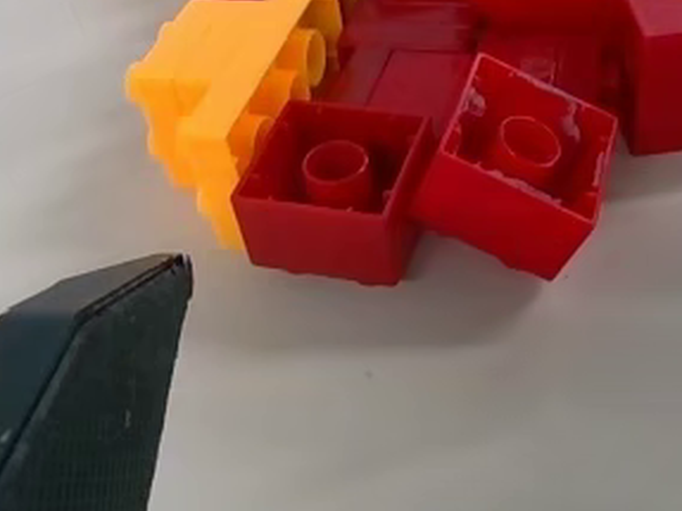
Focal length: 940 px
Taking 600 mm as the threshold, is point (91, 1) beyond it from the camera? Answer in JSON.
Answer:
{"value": false}
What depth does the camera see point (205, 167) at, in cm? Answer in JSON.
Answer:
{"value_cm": 17.4}
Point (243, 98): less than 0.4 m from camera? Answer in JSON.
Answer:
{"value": true}
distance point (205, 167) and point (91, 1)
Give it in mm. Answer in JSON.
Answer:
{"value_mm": 130}
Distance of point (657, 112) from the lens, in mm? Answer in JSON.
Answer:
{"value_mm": 179}
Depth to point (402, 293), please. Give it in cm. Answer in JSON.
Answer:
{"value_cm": 18.0}
